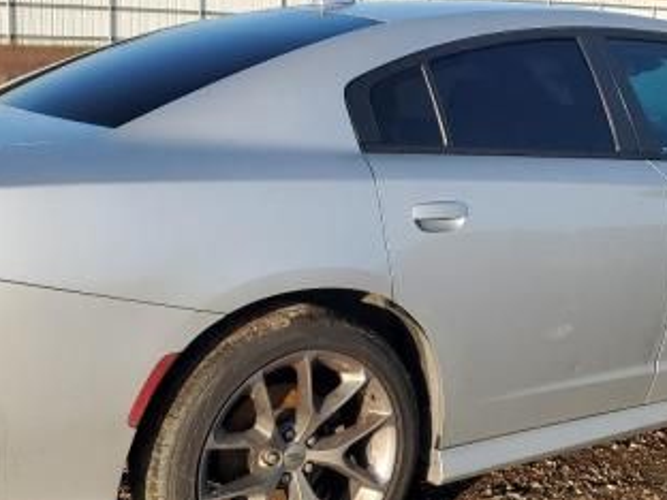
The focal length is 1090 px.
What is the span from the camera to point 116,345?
2567mm

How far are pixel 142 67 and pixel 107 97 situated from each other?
0.82ft

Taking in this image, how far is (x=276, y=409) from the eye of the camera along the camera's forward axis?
116 inches

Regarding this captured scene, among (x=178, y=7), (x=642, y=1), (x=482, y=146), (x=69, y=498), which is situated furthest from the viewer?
(x=642, y=1)

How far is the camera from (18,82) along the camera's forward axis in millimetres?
3886

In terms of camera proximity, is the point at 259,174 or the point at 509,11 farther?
the point at 509,11

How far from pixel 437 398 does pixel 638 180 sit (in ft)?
3.15

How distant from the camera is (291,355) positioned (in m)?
2.83

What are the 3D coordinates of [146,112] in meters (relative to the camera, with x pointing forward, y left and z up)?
(2.98, 0.50, 0.37)

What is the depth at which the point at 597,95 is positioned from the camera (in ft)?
11.4

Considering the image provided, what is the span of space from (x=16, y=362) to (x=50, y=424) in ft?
0.59

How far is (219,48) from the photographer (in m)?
3.37

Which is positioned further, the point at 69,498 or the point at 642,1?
the point at 642,1

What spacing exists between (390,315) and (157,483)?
779 millimetres

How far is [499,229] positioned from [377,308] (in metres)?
0.41

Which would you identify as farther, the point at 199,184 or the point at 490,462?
the point at 490,462

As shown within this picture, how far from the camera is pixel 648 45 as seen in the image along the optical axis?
3694 mm

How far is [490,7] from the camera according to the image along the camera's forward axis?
3.54m

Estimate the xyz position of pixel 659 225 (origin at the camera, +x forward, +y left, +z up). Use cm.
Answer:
(337, -101, 8)

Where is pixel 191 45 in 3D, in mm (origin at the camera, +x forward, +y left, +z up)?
(3511, 452, 651)

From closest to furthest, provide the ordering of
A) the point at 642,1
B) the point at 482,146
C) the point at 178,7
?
the point at 482,146 < the point at 178,7 < the point at 642,1

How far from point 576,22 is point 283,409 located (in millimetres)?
1618

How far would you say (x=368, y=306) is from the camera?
3.01 metres
